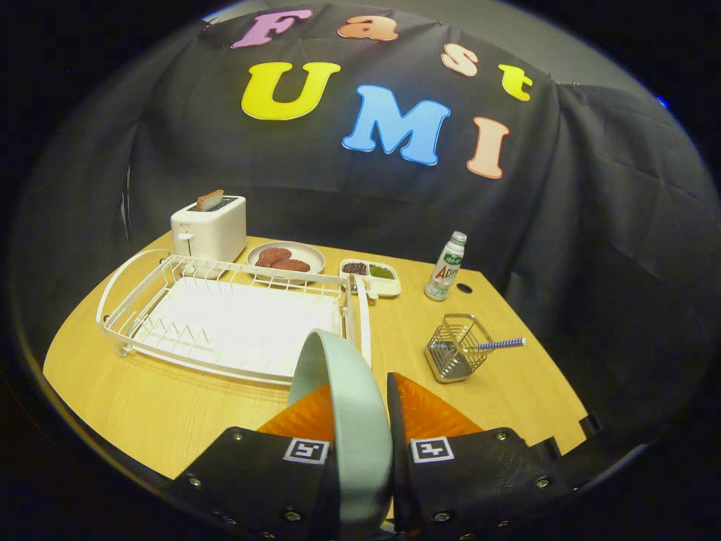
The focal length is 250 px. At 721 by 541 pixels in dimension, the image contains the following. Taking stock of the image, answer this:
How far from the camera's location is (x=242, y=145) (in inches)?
26.00

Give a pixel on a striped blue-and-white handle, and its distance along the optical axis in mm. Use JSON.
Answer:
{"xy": [499, 344], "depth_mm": 298}

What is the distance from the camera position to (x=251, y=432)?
0.065m

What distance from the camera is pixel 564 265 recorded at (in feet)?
2.444

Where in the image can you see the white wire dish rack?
(233, 320)

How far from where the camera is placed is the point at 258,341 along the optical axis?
362mm

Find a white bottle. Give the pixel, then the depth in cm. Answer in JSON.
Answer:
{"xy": [445, 267], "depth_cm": 56.8}

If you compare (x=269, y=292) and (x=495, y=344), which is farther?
(x=269, y=292)

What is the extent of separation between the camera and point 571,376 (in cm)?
57.8

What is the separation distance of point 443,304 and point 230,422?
0.560 m

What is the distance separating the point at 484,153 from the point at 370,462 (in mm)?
1068

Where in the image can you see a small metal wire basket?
(454, 349)

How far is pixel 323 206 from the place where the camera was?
821 millimetres

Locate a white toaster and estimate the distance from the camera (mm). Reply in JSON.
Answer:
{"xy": [209, 228], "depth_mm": 435}

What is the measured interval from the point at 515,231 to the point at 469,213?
0.260 m

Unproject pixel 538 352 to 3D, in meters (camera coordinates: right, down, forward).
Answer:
(0.425, 0.223, 0.444)

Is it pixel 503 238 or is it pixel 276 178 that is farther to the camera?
pixel 503 238

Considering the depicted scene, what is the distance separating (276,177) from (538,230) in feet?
3.520

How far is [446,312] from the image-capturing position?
57.6 centimetres

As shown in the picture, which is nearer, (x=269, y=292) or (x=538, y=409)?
(x=538, y=409)

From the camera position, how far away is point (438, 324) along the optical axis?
1.716 feet

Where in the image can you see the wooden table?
(134, 406)

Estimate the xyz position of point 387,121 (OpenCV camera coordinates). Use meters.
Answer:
(0.082, -0.593, 0.699)
